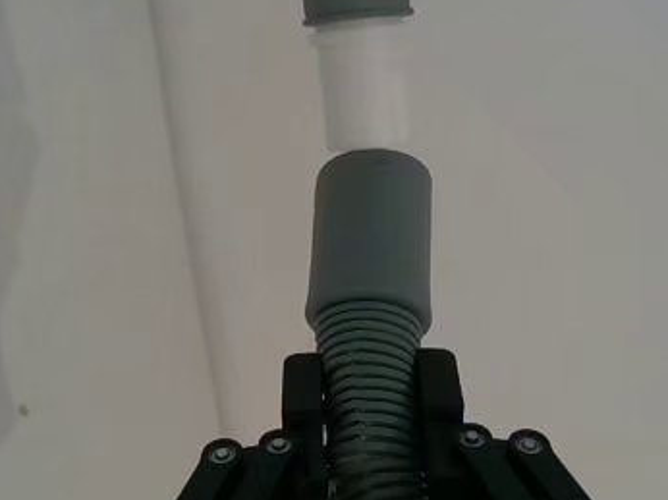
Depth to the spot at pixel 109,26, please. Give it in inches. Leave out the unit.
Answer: 11.9
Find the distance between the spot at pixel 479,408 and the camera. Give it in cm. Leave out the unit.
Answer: 41.8
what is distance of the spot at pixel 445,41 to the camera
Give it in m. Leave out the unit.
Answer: 0.417
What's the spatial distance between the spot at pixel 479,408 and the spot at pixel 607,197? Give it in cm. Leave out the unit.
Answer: 13.2
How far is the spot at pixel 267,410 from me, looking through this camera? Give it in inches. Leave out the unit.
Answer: 14.3
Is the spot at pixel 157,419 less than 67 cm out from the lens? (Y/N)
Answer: Y
